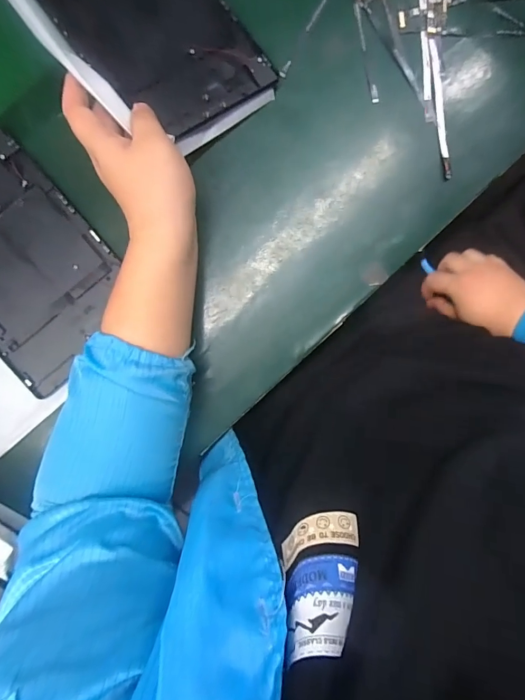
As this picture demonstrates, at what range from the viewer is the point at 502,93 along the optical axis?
1.272ft

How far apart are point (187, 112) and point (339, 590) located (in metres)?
0.402

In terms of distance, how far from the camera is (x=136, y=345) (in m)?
0.339

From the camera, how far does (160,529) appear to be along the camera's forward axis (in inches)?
13.10

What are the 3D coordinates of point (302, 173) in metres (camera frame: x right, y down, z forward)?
(0.044, -0.190, 0.405)

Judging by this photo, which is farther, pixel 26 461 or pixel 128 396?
pixel 26 461

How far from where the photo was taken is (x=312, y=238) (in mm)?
409

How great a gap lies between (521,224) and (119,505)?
853 millimetres

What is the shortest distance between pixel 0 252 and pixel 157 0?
29.5 cm

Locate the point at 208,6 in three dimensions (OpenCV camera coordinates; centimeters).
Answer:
(-5.3, -34.7, 37.9)

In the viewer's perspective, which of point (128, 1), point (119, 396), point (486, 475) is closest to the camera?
point (486, 475)

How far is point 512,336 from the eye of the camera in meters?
0.417

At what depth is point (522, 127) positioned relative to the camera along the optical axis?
387 mm

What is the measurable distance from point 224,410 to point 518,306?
1.169 feet

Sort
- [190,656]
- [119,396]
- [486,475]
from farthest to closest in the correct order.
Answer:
[119,396] → [486,475] → [190,656]

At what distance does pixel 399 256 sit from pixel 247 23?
28.5 centimetres

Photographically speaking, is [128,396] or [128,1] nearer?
[128,396]

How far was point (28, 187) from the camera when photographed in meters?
0.399

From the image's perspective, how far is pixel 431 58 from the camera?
385 millimetres

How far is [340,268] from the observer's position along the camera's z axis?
404 millimetres

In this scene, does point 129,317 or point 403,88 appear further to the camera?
point 403,88

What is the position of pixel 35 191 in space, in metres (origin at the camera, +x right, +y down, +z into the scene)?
(-0.226, -0.160, 0.398)

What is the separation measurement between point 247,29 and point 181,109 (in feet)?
0.387
